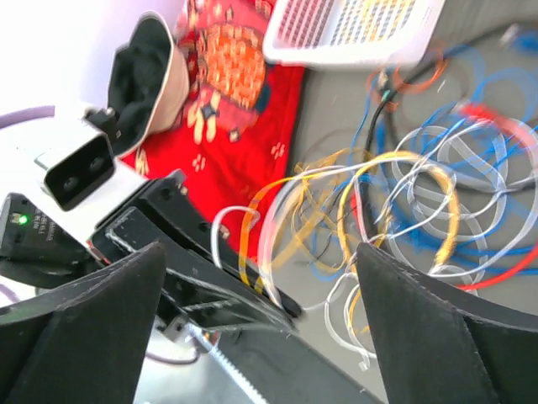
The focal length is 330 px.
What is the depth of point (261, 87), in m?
0.546
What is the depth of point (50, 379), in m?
0.069
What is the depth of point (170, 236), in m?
0.209
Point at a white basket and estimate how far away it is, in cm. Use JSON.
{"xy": [311, 33], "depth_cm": 56.6}
